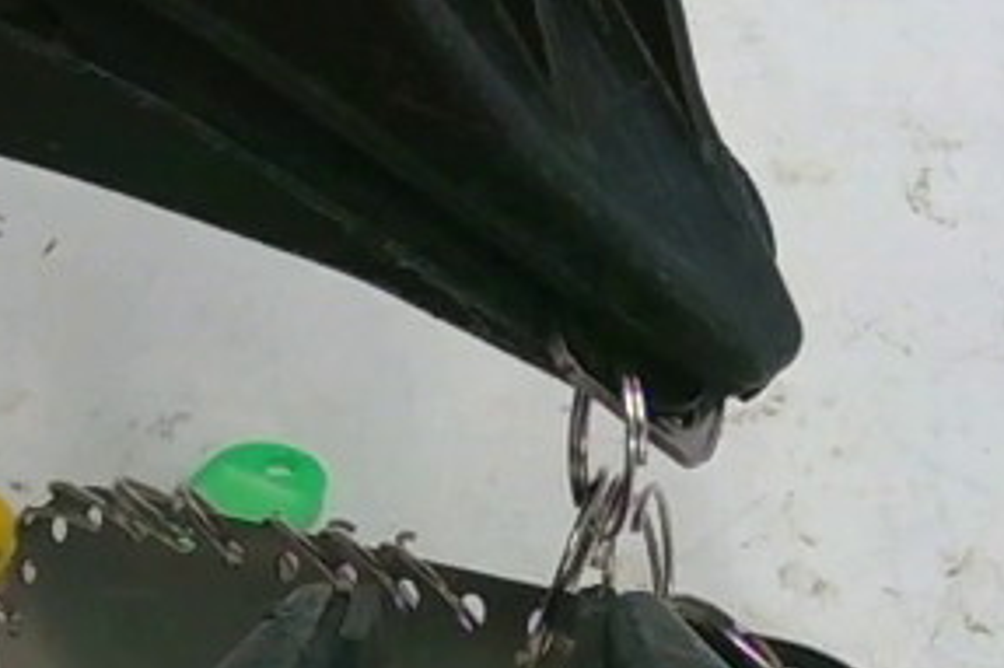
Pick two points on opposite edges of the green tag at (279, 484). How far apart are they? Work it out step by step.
True size ≈ 2.3 cm
Edge pixels: (199, 471), (327, 492)
Size in the image = √((327 - 199)² + (492 - 471)²) = 130 px
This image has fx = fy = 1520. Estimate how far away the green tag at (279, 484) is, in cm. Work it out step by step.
Depth = focal length × true size / size in the image = 1520 × 2.3 / 130 = 26.9 cm
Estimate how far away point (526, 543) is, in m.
0.277
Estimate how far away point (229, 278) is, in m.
0.307
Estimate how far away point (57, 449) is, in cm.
27.6
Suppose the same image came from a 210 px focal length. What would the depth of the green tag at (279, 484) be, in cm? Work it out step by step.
Depth = focal length × true size / size in the image = 210 × 2.3 / 130 = 3.7 cm
